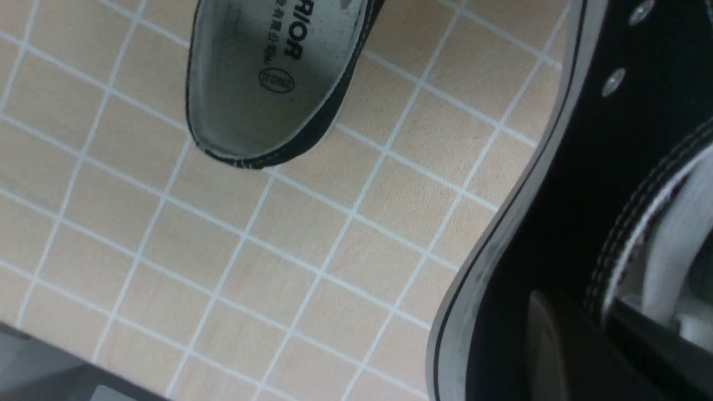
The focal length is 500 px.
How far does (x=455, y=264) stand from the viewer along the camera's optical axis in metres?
0.293

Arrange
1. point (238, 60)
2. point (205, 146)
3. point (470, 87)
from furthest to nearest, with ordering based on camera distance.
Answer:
1. point (470, 87)
2. point (238, 60)
3. point (205, 146)

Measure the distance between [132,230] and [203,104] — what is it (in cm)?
12.4

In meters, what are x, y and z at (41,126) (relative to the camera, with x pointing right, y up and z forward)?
(-0.178, 0.046, 0.277)

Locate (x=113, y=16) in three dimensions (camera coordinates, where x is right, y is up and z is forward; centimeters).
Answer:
(-13.1, 10.0, 26.2)

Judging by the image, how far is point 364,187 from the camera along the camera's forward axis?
28.4cm

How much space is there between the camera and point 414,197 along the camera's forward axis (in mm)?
285

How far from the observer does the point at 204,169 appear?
28.1 centimetres

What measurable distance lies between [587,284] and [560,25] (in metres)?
0.204

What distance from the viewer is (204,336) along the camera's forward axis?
30.4 cm

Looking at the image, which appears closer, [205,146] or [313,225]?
[205,146]

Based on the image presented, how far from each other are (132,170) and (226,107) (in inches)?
3.90

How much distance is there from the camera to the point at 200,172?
281mm

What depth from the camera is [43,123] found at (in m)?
0.277

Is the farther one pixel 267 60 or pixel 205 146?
pixel 267 60

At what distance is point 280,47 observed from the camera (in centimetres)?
23.8

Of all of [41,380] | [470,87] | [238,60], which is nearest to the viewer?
[238,60]

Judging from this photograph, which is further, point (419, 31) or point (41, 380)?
point (41, 380)

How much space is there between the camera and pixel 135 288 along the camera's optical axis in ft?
0.977

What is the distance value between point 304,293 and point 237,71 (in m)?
0.133

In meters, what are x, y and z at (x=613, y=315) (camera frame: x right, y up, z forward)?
(0.046, -0.020, 0.094)

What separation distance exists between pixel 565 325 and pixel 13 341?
0.336 metres

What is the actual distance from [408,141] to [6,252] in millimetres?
241
